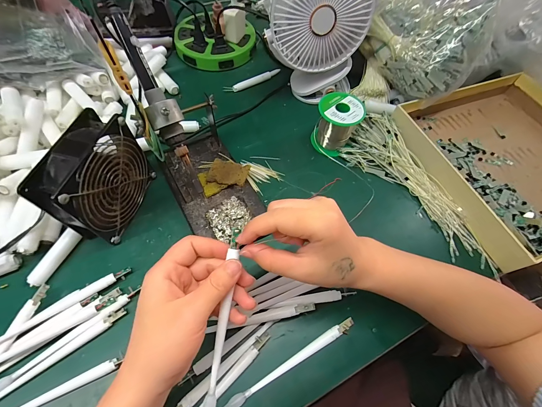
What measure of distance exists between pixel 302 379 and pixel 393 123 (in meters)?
0.397

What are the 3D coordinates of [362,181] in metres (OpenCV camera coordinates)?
(0.139, -0.034, 0.395)

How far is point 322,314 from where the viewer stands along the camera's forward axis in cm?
30.2

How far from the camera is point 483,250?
35.6 centimetres

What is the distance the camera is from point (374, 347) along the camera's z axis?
30.0cm

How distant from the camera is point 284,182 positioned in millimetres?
403

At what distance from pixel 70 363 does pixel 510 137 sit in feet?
2.417

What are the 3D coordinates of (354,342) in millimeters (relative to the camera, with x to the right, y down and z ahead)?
(95, 158, 298)

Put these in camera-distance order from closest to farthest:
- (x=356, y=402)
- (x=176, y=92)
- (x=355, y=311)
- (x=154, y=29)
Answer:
(x=355, y=311)
(x=356, y=402)
(x=176, y=92)
(x=154, y=29)

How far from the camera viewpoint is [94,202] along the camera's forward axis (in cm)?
28.6

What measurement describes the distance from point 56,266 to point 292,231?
0.303 meters

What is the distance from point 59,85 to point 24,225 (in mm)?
235

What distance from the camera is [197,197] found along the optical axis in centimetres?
36.8

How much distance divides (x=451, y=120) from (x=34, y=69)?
687 millimetres

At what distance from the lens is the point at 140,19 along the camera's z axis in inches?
21.03

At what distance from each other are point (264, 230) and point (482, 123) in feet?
1.752

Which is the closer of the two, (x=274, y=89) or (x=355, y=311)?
(x=355, y=311)

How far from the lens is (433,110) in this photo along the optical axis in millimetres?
499

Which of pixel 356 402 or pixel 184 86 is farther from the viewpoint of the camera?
pixel 184 86

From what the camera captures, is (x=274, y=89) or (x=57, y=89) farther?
(x=274, y=89)

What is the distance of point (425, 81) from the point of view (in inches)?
16.76

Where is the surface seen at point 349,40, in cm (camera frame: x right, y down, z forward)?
(12.8, -26.4, 42.4)

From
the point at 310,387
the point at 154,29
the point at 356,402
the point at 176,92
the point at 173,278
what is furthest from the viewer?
the point at 154,29
